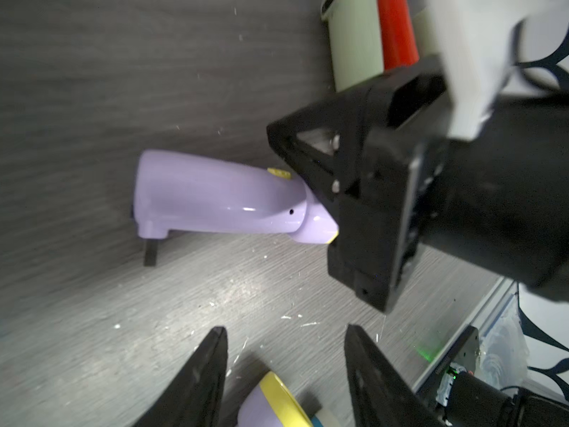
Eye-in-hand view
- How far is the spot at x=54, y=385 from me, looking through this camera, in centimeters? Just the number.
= 11.5
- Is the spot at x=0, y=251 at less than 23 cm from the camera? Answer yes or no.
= Yes
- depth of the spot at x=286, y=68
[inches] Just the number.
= 6.7
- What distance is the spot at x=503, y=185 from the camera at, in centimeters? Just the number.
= 6.1
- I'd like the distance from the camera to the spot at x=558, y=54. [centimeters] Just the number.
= 36.5
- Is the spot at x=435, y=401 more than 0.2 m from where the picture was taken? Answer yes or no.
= Yes
